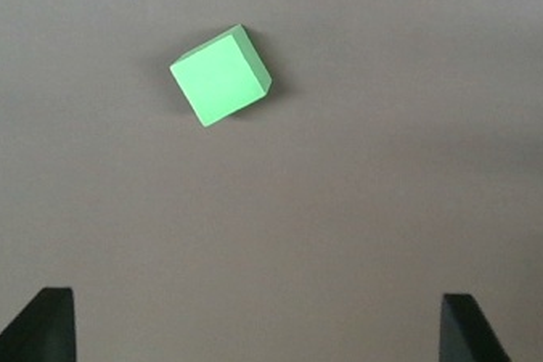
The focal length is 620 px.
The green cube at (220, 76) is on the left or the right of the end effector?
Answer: Left.
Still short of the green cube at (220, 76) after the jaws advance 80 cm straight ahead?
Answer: Nope.
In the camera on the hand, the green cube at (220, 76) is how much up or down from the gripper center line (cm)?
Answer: Up 4.3 cm.
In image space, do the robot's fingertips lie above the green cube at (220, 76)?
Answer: Nope.
